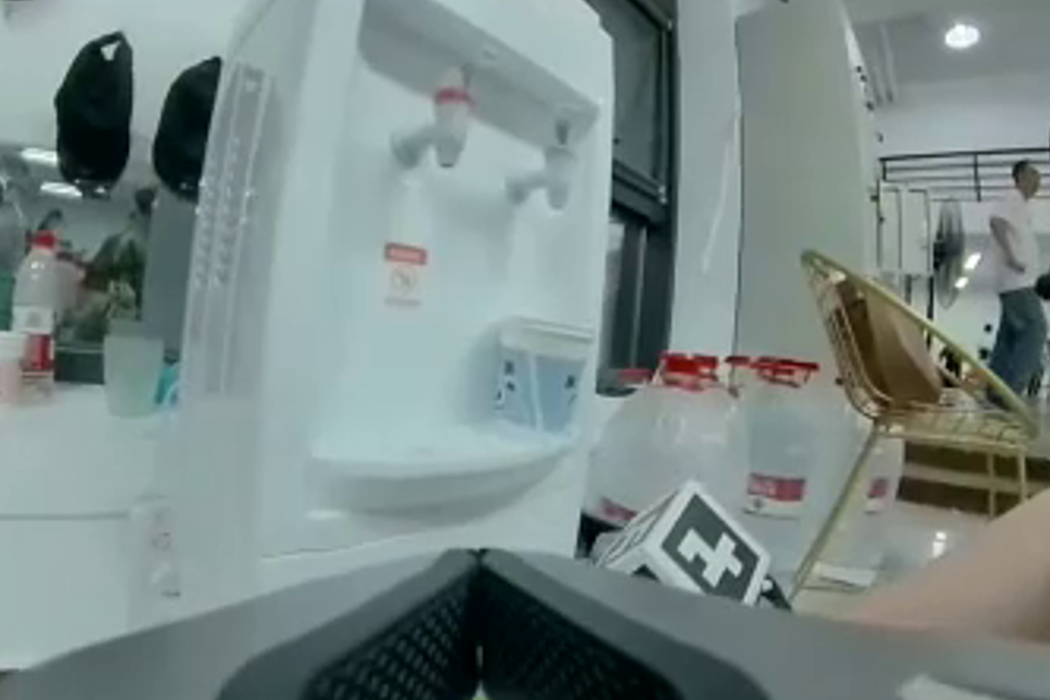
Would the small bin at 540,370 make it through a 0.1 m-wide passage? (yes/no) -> Yes
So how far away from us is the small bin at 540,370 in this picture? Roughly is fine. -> I'd say 0.32 m.
